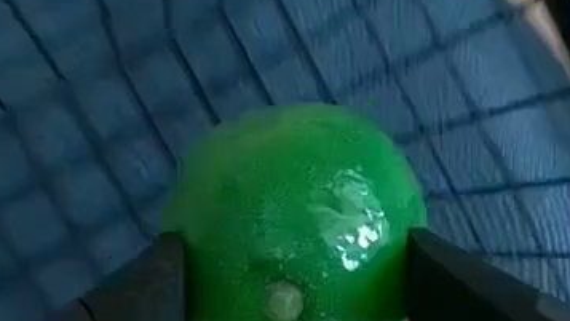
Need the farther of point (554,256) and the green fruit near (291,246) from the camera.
point (554,256)
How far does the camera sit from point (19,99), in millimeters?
200 mm
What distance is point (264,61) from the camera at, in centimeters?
23.0 cm
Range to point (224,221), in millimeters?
92 mm
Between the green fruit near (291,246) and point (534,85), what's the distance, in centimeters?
22.6 cm
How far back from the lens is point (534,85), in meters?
0.270 m
